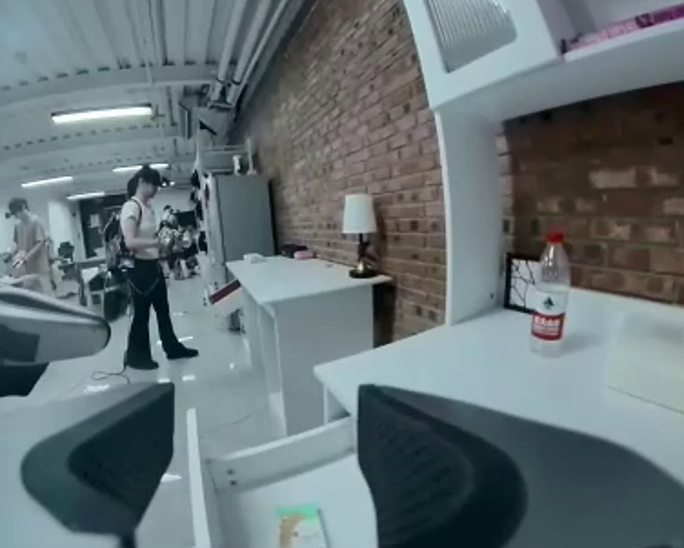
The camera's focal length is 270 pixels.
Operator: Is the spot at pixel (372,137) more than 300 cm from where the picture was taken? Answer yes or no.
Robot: no
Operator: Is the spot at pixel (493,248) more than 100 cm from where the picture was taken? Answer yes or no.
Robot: no
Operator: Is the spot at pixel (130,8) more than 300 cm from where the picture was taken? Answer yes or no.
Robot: no
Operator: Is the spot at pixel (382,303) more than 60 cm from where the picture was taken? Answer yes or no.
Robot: yes
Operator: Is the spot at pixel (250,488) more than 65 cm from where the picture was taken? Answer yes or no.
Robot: no
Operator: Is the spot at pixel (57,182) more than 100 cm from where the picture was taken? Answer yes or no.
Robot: yes
